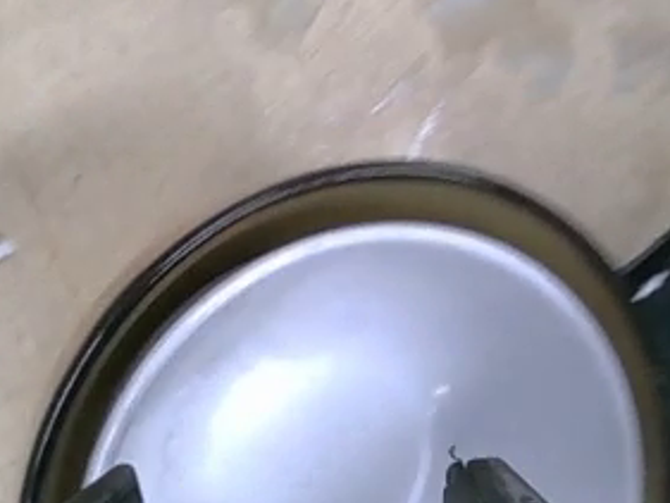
* **camera-to-spot at (58, 458) distance:** 16 cm
* **the spot at (535, 423) depth from viewpoint:** 20 cm
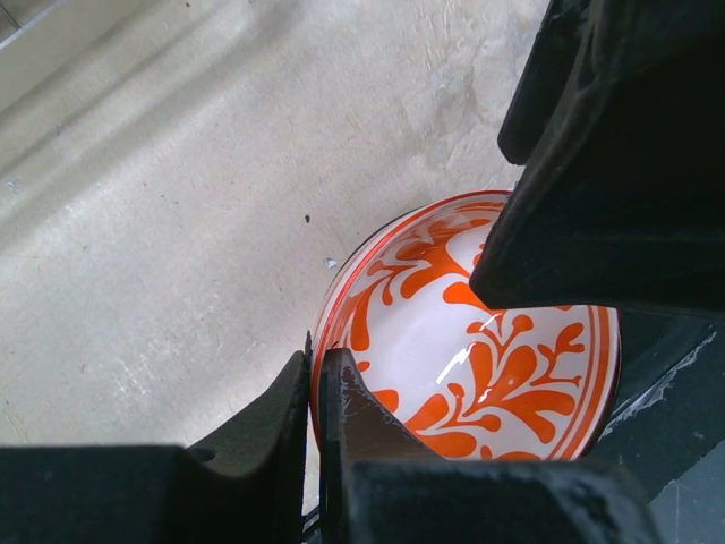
* **camera-to-spot at (570, 87) distance:** 8 cm
* **the spot at (372, 200) depth from viewpoint:** 26 cm
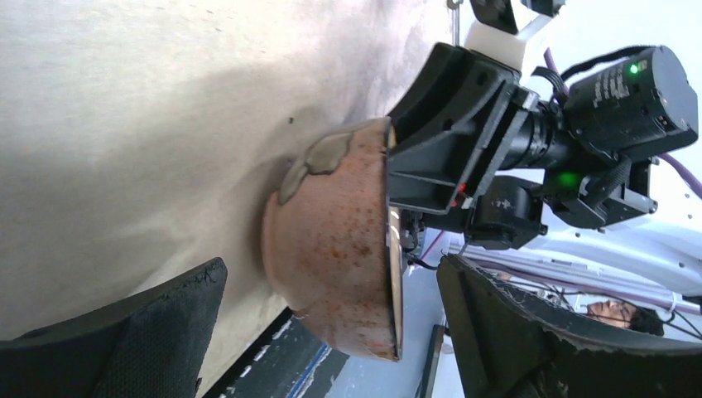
* **camera-to-spot at (527, 197) distance:** 41 cm
* **the spot at (501, 370) depth from viewpoint:** 10 cm
